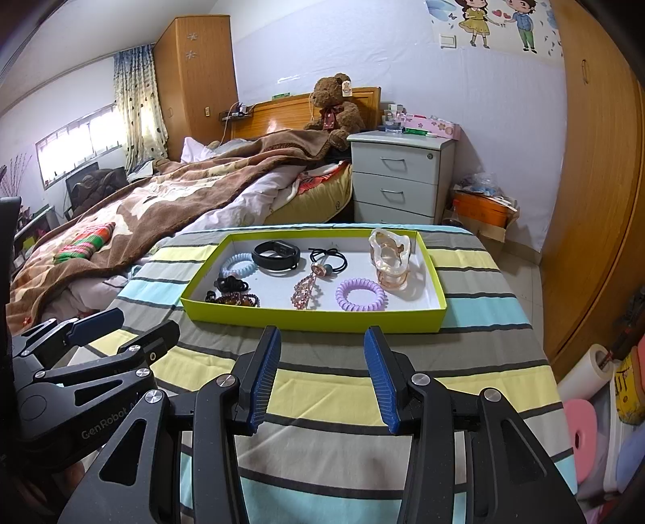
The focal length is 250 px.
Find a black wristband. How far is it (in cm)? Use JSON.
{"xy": [290, 253], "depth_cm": 33.4}
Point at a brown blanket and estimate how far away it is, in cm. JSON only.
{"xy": [153, 208], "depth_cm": 73.5}
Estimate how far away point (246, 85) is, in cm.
169.7
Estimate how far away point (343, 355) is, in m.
0.215
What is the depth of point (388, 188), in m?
0.974
